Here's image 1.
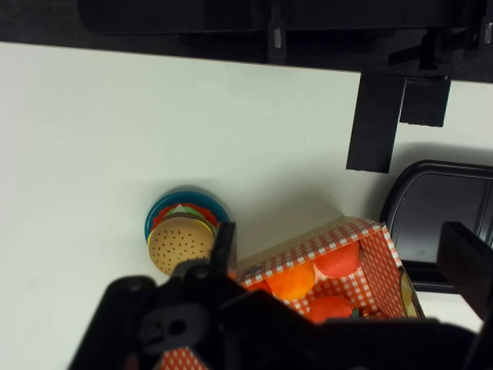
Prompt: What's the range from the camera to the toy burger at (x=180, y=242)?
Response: 0.383 m

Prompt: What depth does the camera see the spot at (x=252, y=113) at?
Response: 0.421 m

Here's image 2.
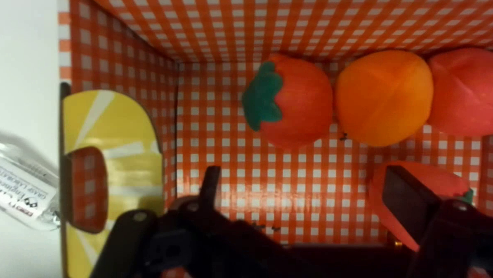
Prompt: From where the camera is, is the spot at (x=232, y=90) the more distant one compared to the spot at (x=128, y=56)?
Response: Yes

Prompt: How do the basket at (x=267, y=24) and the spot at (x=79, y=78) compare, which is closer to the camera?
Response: The spot at (x=79, y=78)

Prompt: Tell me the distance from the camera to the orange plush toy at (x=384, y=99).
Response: 0.183 m

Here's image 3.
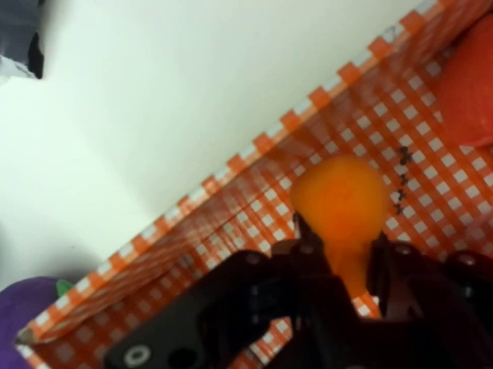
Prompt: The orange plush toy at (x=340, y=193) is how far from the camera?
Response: 0.151 m

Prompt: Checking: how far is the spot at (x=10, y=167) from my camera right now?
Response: 0.236 m

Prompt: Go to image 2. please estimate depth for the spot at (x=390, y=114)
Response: 0.185 m

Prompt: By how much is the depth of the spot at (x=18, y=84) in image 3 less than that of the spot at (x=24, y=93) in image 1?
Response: 0.190 m

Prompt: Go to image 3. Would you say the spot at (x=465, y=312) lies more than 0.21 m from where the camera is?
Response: No

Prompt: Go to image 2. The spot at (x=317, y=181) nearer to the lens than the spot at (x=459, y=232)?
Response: No

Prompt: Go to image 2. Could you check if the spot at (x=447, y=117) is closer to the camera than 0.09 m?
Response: No

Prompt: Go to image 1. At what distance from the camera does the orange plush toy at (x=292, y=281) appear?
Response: 0.417 m

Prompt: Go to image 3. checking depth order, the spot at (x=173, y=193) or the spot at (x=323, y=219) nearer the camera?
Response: The spot at (x=323, y=219)

